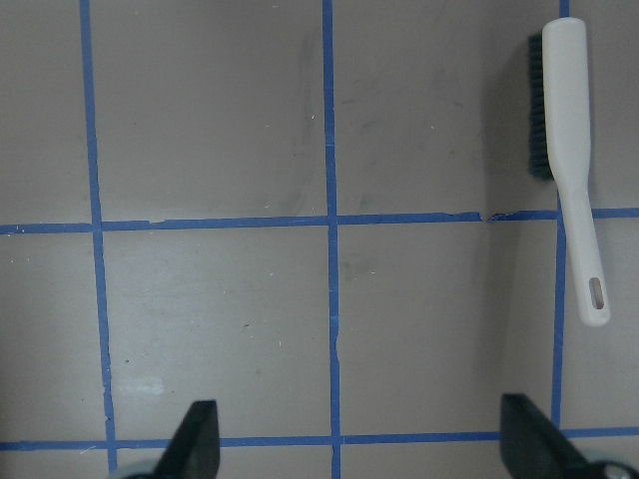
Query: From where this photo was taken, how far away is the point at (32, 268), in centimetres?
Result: 48.4
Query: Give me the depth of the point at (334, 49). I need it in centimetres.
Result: 46.0
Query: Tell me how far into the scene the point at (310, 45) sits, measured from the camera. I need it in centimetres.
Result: 46.0
